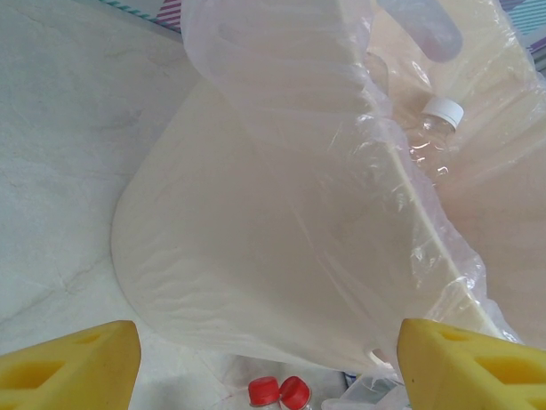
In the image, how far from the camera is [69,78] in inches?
13.50

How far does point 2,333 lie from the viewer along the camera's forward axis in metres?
0.253

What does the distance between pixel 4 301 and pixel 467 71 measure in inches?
15.94

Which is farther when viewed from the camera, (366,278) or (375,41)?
(375,41)

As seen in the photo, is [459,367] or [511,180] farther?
[511,180]

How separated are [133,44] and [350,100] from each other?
1.308ft

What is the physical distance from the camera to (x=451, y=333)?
3.16 inches

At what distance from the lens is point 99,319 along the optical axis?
0.973 feet

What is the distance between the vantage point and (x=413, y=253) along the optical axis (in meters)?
0.088

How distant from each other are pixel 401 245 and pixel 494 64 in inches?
10.19

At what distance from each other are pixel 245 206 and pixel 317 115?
2.31 inches

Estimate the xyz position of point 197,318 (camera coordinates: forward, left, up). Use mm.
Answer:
(213, 46, -70)

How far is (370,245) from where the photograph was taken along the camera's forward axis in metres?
0.095

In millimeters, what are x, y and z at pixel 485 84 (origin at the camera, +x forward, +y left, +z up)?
(280, -169, 97)

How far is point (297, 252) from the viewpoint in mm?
130

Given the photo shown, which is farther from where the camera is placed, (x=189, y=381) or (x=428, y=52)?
(x=189, y=381)

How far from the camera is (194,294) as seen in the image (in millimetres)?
196

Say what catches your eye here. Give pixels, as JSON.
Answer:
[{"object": "clear liner", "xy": [279, 99]}]
